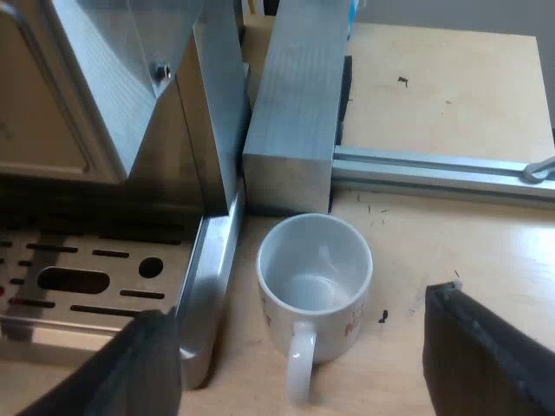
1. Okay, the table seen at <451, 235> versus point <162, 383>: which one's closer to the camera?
point <162, 383>
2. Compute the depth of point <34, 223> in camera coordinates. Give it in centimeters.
43.9 cm
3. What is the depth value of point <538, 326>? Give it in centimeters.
44.1 cm
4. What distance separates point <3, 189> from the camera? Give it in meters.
0.453 m
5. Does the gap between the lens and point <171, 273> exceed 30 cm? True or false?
true
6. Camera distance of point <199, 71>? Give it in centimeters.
34.4 cm
